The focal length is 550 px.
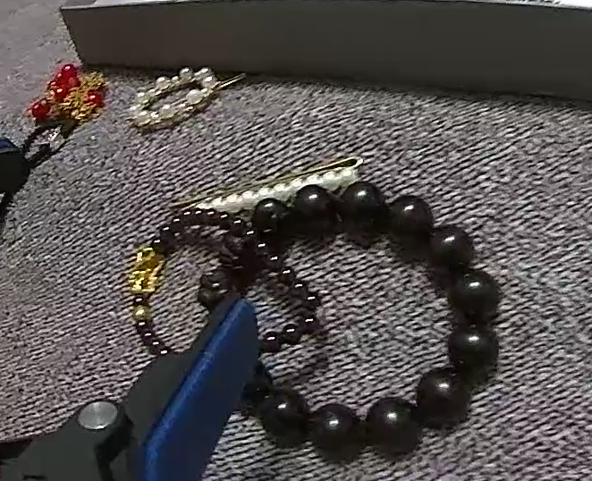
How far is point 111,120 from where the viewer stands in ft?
0.748

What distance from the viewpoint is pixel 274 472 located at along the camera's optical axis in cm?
13.8

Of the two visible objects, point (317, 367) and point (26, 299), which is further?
point (26, 299)

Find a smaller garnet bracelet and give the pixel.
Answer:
(252, 274)

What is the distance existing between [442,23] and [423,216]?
0.065 meters

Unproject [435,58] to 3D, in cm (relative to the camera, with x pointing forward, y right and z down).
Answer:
(17.5, 4.6, -6.2)

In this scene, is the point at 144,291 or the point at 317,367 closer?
the point at 317,367

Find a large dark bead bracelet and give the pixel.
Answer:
[388, 309]

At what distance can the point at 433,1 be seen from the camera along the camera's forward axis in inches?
6.23

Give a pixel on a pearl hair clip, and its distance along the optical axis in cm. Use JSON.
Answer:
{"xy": [281, 188], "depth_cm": 17.7}

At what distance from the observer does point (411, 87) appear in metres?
0.186

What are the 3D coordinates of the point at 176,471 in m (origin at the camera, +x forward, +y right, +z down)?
(0.080, -0.020, 0.036)

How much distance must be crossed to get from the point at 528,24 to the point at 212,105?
0.398 feet

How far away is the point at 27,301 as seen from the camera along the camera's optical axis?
0.198m

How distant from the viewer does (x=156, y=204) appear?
19.4 cm

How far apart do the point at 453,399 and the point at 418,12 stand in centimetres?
11.9

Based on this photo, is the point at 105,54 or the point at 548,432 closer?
the point at 548,432

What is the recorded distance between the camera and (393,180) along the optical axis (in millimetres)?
168

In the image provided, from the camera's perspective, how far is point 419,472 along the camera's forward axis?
127mm

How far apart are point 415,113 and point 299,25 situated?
54 millimetres
